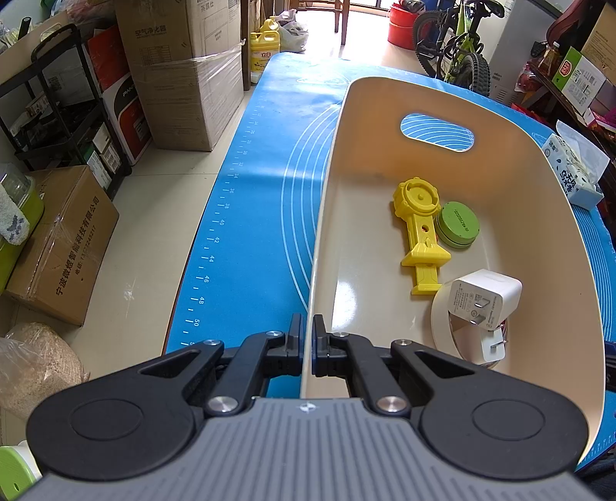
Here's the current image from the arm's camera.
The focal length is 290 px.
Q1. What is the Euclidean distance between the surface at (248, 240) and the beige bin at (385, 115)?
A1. 173 mm

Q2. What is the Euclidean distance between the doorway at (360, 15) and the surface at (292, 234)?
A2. 2890 mm

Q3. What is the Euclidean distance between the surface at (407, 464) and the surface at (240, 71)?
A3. 1250 mm

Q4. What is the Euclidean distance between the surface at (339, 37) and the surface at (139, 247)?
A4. 1859 mm

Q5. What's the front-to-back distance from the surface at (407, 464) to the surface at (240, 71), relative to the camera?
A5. 939 mm

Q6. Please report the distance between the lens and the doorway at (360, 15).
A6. 2020 mm

